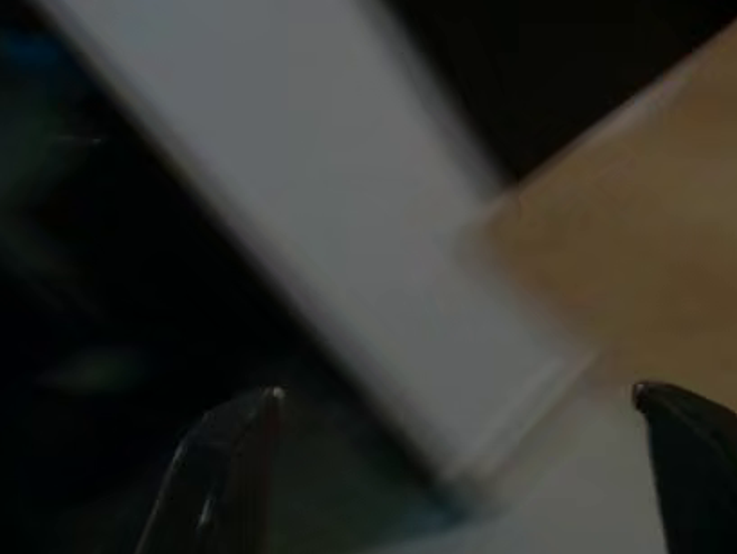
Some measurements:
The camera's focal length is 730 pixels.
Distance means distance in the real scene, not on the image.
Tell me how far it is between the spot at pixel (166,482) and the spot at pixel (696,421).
64 mm
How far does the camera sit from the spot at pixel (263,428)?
100 mm
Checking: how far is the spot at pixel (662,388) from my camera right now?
101 mm
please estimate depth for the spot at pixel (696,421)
89 mm
